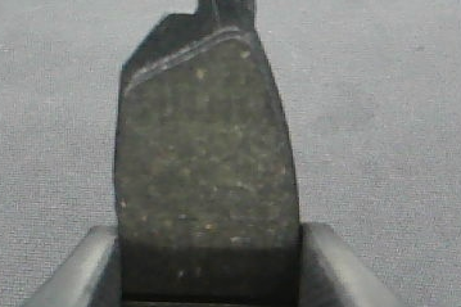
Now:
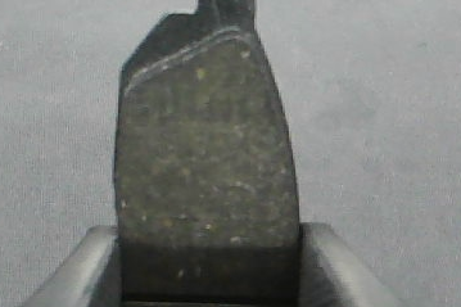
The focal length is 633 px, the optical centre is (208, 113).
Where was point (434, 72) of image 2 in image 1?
[432, 75]
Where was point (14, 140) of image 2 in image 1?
[13, 142]
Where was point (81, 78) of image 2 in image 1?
[80, 81]
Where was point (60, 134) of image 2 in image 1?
[60, 136]
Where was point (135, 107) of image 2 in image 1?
moved
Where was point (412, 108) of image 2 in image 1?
[411, 111]
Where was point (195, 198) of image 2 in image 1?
moved
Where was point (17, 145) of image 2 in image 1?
[16, 148]
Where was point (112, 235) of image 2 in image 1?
on the gripper
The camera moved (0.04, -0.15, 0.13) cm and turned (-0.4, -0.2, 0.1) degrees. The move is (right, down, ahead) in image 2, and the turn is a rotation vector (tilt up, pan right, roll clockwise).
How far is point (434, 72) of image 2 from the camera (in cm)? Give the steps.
Match in image 1: (432, 75)
Lens distortion: small
Corrected for the turn = (432, 75) rotated by (0.4, 0.2, -0.1) degrees = (435, 70)
Disparity in y = 70 - 72 = -2 px, too small to triangulate
Estimated depth ≈ 50.6 cm
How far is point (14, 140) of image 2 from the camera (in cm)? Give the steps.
Match in image 1: (13, 142)
Lens distortion: small
Corrected for the turn = (13, 142) rotated by (0.4, 0.2, -0.1) degrees = (16, 138)
Disparity in x = 16 - 14 = 2 px, too small to triangulate
Estimated depth ≈ 48.4 cm
